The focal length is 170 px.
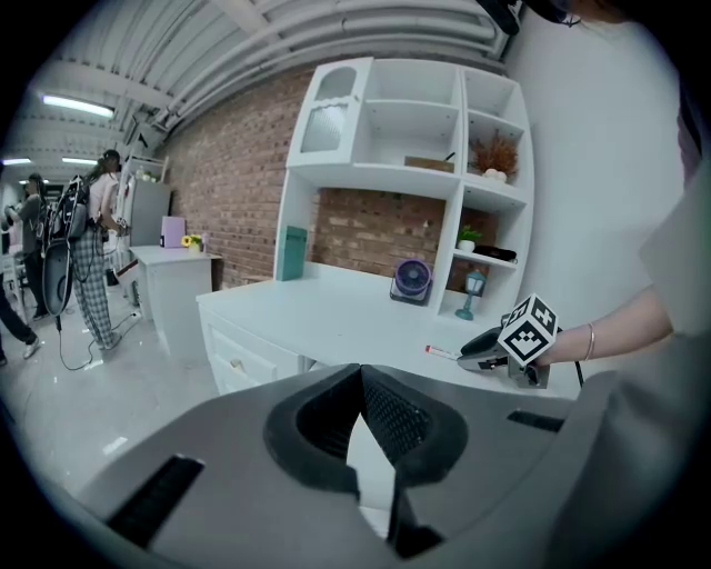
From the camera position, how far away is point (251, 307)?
424 mm

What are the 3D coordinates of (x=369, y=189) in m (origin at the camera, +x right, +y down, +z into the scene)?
(0.062, -0.506, 0.842)

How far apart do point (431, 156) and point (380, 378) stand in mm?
958

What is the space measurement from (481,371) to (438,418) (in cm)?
36.9

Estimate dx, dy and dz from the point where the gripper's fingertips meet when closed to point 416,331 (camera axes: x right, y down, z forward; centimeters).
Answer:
(15.5, 8.6, 33.9)

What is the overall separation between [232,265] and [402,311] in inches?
52.44

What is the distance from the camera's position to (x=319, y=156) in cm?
56.3

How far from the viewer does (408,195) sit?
2.630ft

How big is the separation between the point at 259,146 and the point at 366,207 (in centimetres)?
100.3

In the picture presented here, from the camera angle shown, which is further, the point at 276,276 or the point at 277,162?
the point at 277,162

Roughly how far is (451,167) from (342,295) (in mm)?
660

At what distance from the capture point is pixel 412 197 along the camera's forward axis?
0.799 metres

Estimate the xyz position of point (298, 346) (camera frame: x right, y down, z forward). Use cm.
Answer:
(-11.8, 12.6, 30.9)

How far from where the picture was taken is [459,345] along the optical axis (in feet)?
1.286

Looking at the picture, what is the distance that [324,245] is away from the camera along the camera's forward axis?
95.8cm

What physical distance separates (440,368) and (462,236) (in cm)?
48.4

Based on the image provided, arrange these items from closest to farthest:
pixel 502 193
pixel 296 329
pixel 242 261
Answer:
1. pixel 296 329
2. pixel 502 193
3. pixel 242 261

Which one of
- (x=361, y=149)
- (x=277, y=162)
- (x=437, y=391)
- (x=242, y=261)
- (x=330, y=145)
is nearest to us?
(x=437, y=391)

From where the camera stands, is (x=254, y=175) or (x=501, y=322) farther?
(x=254, y=175)

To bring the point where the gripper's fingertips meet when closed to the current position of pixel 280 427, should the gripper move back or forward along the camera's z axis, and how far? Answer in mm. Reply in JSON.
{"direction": "back", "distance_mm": 68}

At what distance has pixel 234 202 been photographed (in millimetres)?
1073

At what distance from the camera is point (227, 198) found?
1087 millimetres

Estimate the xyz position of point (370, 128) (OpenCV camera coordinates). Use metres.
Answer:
(0.060, -0.744, 0.638)

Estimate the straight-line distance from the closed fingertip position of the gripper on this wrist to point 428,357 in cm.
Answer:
28.8

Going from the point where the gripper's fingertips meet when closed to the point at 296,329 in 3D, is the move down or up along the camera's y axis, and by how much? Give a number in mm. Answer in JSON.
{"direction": "down", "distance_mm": 55}

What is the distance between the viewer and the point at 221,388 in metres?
0.456
